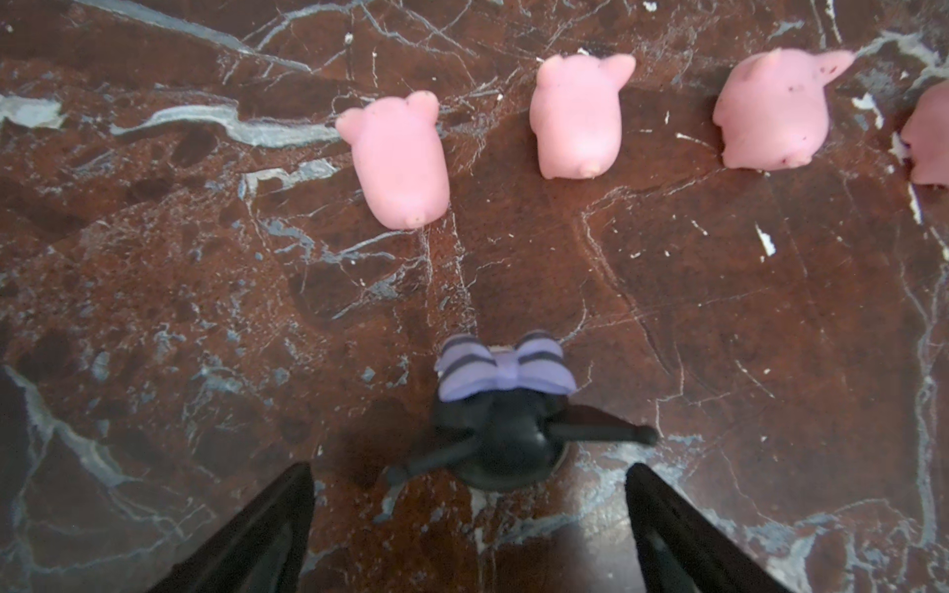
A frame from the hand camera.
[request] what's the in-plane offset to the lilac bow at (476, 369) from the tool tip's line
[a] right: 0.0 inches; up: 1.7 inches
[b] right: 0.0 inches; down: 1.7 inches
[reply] [a] right: 0.0 inches; up: 1.7 inches
